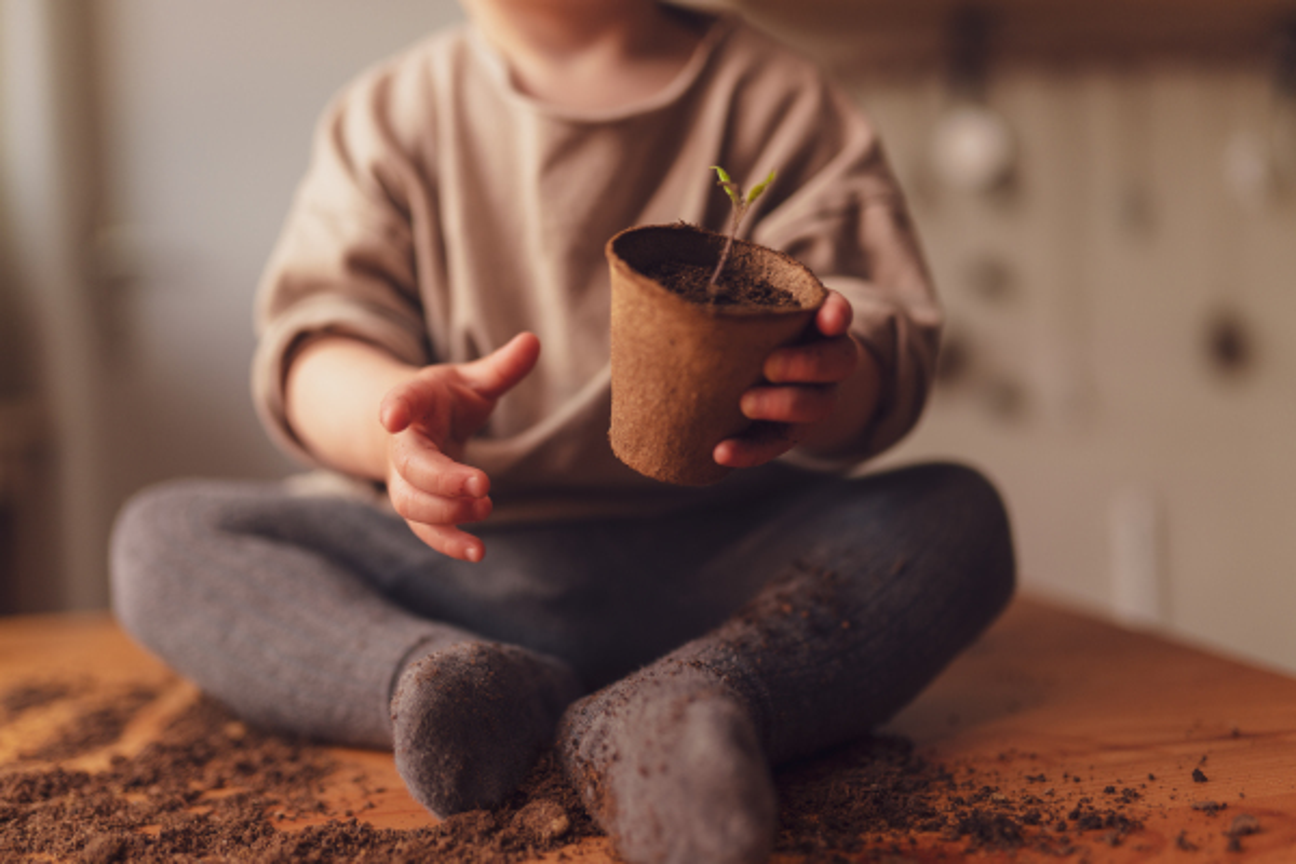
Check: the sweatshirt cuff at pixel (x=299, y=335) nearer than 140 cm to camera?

Yep.

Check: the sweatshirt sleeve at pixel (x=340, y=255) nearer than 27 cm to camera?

Nope.

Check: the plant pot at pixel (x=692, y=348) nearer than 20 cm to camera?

Nope.

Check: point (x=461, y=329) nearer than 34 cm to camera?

Nope.

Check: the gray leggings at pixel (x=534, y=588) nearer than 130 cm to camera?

Yep.

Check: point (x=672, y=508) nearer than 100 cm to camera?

Yep.

